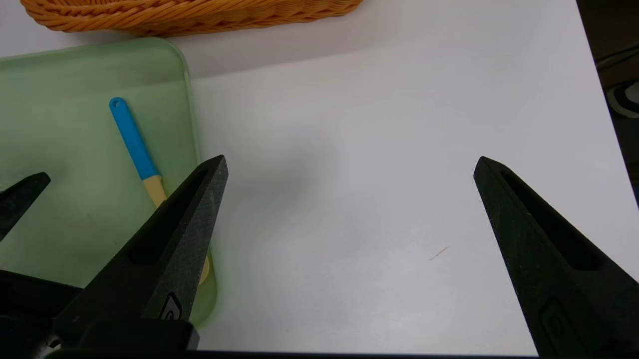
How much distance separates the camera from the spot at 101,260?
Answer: ~284 millimetres
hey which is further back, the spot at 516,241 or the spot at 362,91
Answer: the spot at 362,91
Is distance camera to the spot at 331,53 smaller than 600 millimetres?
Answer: yes
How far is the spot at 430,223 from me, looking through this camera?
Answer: ~303 millimetres
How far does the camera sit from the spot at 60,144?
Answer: ~296 millimetres
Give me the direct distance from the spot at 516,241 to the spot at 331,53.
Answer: ~278 millimetres
